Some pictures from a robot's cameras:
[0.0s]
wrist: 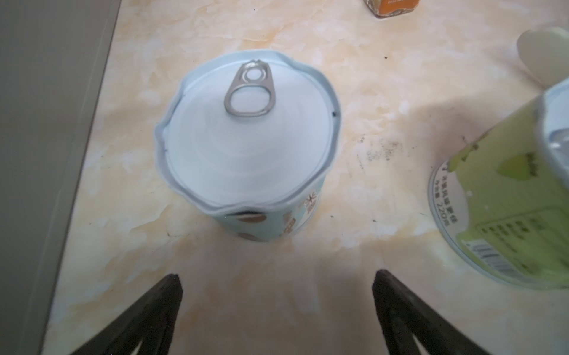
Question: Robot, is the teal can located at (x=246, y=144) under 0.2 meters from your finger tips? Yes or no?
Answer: yes

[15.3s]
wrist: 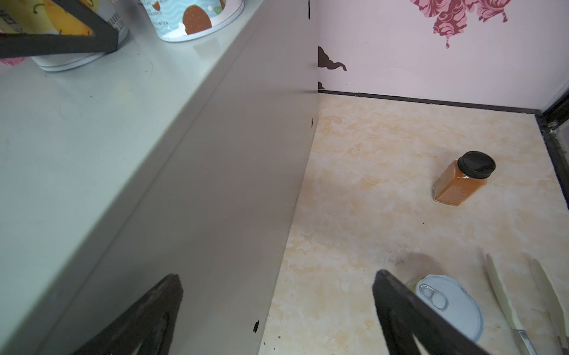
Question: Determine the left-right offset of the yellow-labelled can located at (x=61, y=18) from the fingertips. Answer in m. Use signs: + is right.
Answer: -0.144

